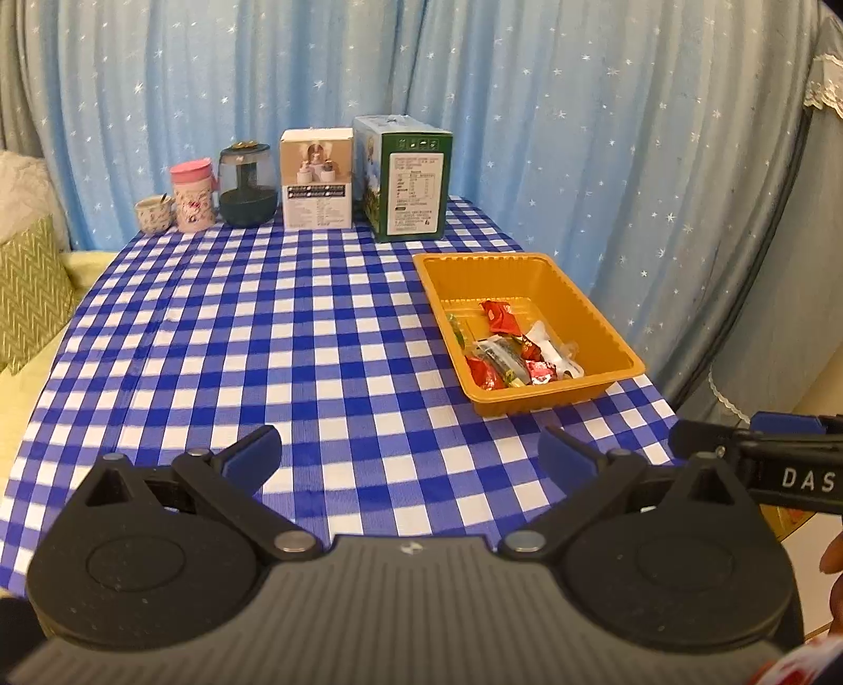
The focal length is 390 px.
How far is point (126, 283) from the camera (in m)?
0.537
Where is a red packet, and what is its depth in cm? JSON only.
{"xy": [501, 316], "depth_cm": 50.3}
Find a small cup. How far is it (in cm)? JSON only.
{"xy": [153, 215], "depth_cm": 66.3}
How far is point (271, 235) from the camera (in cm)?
70.0
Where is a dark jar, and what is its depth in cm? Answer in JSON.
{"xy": [247, 185], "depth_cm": 70.3}
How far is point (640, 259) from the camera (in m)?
1.018
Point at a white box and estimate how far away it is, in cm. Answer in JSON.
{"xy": [316, 178], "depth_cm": 66.8}
